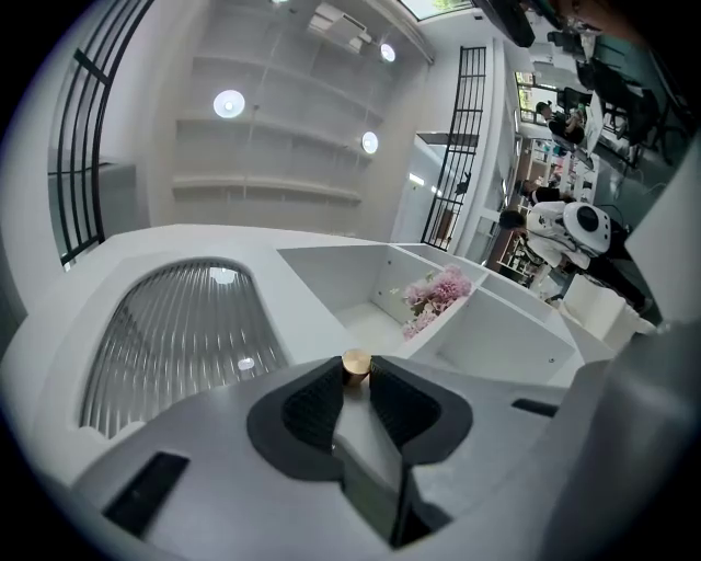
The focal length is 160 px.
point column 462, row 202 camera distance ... 3.46 m.
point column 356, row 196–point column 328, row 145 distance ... 1.84 m.
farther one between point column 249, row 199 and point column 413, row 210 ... Point column 413, row 210.
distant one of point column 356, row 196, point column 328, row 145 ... Point column 356, row 196.
